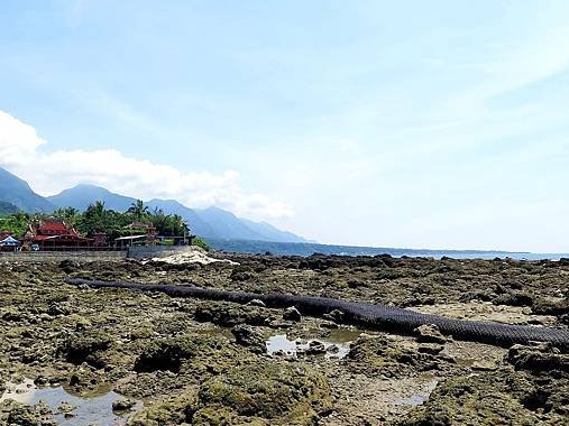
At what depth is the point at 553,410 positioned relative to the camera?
8479 mm

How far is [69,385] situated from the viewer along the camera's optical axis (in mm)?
11707

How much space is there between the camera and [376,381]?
11879mm

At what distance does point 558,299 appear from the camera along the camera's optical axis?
80.0ft

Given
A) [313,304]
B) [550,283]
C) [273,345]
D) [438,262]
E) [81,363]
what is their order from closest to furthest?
1. [81,363]
2. [273,345]
3. [313,304]
4. [550,283]
5. [438,262]

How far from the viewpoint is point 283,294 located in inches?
1111

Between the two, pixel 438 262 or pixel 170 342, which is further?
pixel 438 262

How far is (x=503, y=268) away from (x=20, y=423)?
40.7m

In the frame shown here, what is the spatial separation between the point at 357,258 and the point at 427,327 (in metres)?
47.6

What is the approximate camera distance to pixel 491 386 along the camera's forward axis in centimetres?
976

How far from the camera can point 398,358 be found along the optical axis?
13.6 meters

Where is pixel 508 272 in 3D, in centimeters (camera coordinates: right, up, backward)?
(1673, -452, -3834)

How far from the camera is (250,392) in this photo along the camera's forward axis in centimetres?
942

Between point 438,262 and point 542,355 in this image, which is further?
point 438,262

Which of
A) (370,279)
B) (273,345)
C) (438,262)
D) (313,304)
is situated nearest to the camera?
(273,345)

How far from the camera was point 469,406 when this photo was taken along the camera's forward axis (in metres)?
8.50

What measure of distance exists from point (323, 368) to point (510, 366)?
15.1 ft

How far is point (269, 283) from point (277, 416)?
2687 cm

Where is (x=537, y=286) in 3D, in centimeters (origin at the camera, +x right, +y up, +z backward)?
(1459, -428, -2977)

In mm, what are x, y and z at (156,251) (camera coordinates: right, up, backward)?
(-17323, -5276, -67604)

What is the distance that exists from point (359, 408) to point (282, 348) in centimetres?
641

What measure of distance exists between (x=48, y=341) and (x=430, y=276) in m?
27.6
